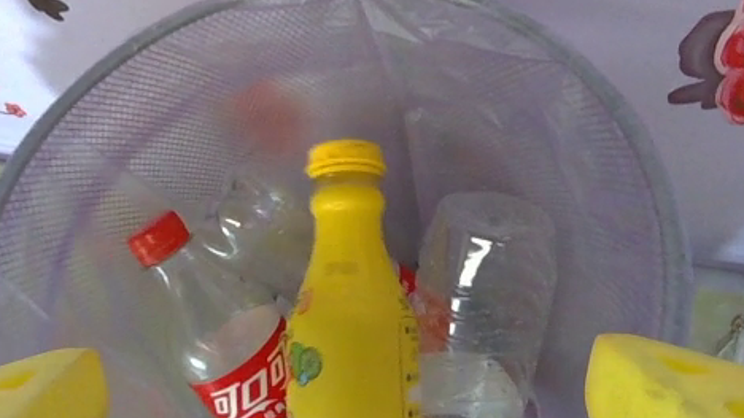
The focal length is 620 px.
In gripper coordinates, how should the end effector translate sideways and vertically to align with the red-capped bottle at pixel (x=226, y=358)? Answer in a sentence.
It's 0.058 meters to the left and 0.172 meters down in the gripper's frame.
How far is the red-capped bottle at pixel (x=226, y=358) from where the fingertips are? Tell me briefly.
Distance is 0.251 meters.
